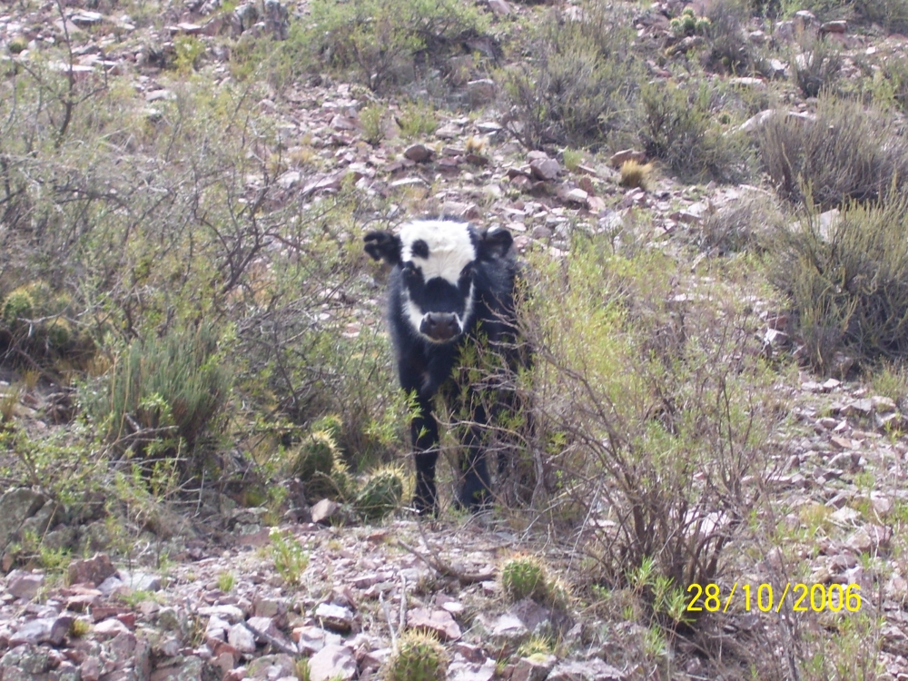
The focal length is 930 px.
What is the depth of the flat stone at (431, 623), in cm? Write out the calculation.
Endpoints: (407, 612), (461, 633)
Actual span: about 24.4 cm
Span in the image = sqrt((461 - 407)^2 + (633 - 612)^2) = 58 px
Depth = focal length * actual span / span in the image = 930 * 24.4 / 58 = 391.2 cm
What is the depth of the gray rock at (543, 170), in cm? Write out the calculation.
Endpoints: (530, 169), (561, 169)
Actual span: about 38.2 cm
Span in the image = 561 - 530 = 31 px
Depth = focal length * actual span / span in the image = 930 * 38.2 / 31 = 1146.0 cm
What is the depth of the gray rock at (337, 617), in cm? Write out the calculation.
Endpoints: (314, 610), (354, 623)
Actual span: about 17.3 cm
Span in the image = sqrt((354 - 314)^2 + (623 - 610)^2) = 42 px
Depth = focal length * actual span / span in the image = 930 * 17.3 / 42 = 383.1 cm
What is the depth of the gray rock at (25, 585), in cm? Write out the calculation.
Endpoints: (6, 583), (43, 583)
Actual span: about 15.0 cm
Span in the image = 43 - 6 = 37 px
Depth = focal length * actual span / span in the image = 930 * 15.0 / 37 = 377.0 cm
